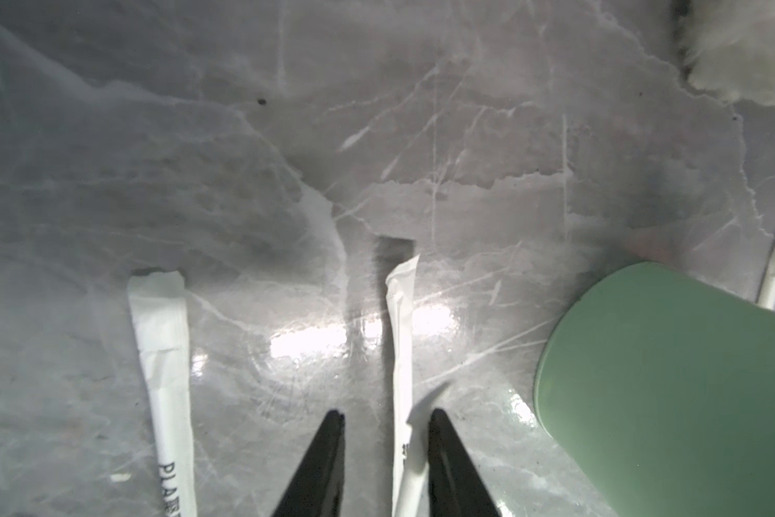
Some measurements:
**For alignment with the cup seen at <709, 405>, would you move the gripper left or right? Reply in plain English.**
For alignment with the cup seen at <709, 405>, the direction of travel is right.

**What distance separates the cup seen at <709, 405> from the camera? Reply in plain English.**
In this image, the depth of the cup seen at <709, 405> is roughly 11.3 centimeters.

